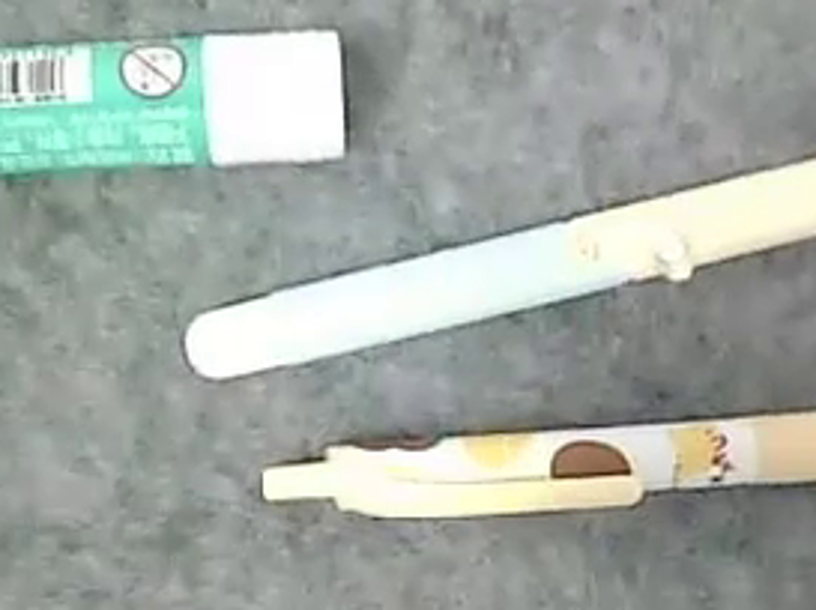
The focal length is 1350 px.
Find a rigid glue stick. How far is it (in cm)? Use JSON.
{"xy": [222, 100], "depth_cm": 21.4}
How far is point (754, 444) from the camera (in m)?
0.21
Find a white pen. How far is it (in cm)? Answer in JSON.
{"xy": [674, 234], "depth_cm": 21.5}
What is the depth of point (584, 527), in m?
0.22
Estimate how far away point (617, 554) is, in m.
0.22
